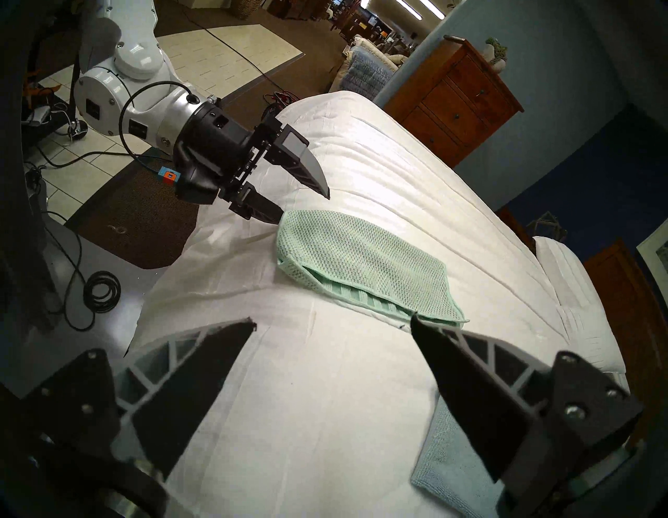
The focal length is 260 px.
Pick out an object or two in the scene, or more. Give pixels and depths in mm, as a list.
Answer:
- blue towel (441, 455): 197 mm

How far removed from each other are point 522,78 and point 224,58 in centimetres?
262.1

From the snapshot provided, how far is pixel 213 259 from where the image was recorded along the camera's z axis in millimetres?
401

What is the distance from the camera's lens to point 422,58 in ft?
5.638

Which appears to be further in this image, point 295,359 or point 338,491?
point 295,359

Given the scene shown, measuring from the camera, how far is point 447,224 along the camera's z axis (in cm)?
57.2

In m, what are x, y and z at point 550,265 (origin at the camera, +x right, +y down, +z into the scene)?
(1.219, 0.067, 1.245)

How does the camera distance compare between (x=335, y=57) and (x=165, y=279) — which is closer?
(x=165, y=279)

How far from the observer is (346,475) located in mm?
165

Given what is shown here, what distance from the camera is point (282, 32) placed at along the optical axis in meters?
3.878

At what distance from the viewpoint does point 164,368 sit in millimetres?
66

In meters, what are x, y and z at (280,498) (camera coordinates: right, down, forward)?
(-0.034, 0.168, 0.145)

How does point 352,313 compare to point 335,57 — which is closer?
point 352,313

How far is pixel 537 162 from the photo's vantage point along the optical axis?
2.182m

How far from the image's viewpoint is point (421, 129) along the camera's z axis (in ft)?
5.475

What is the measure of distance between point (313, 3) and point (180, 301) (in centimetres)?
666.4

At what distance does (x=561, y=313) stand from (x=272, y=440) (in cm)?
134.1

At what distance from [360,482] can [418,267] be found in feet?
0.946
